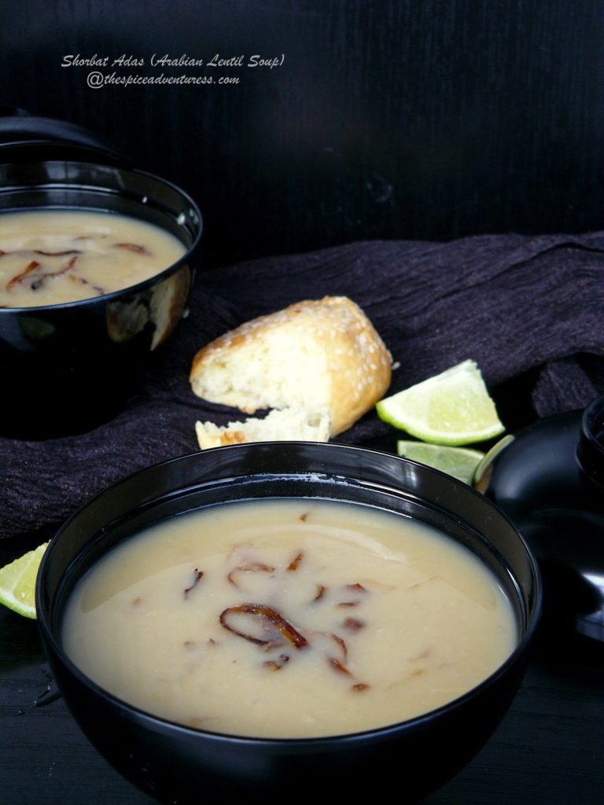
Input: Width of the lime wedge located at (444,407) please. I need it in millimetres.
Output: about 26 mm
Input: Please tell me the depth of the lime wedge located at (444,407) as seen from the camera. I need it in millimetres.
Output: about 578 mm
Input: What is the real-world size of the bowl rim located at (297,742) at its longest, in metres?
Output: about 0.118 m
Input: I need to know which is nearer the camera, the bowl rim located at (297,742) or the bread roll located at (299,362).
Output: the bowl rim
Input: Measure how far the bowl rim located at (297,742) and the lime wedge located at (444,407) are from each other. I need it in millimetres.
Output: about 227 mm
